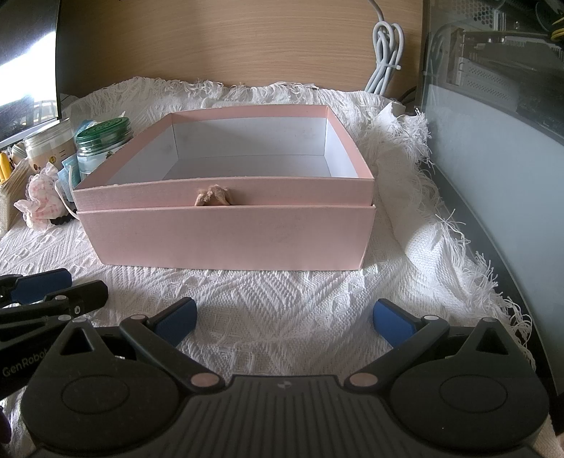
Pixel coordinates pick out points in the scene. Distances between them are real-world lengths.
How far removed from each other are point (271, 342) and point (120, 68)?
514 millimetres

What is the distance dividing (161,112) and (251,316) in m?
0.352

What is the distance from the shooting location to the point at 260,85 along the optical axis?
0.372 m

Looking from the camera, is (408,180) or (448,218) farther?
(408,180)

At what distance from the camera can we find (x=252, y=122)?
29.3cm

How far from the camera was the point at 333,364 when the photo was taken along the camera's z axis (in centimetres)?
12.2

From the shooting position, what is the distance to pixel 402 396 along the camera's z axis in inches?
1.84

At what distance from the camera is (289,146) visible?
311 mm

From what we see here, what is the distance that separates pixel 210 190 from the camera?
0.453 feet

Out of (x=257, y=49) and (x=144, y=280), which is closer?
(x=144, y=280)

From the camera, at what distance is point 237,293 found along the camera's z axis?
0.516ft

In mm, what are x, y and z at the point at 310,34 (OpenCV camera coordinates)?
(39, -282, 313)

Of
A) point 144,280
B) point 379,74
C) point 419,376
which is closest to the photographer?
point 419,376

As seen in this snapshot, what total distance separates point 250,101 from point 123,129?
197mm

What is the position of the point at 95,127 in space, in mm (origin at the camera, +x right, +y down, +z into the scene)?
(-209, -116, 233)

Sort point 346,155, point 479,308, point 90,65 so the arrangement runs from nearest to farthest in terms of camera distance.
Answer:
point 479,308 < point 346,155 < point 90,65

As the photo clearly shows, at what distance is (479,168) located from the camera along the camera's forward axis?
160 mm

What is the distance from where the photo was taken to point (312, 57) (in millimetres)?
334

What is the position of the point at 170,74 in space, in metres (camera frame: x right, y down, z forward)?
(-0.188, -0.261, 0.370)

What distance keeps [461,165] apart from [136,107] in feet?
1.438

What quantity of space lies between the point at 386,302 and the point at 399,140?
7.48 inches

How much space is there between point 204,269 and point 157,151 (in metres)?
0.166
